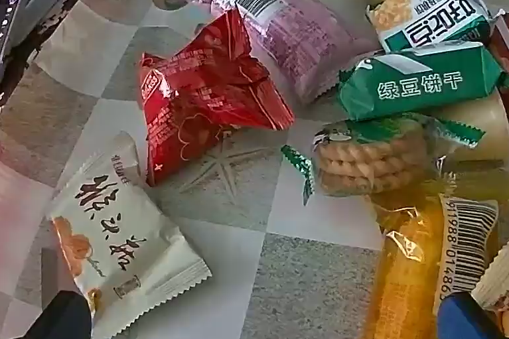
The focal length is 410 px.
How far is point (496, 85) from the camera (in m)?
0.16
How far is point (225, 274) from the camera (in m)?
0.18
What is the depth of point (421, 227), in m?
0.14
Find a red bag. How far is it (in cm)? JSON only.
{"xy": [203, 91], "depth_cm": 17.6}
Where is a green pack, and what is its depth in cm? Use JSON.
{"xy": [417, 79], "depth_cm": 17.0}
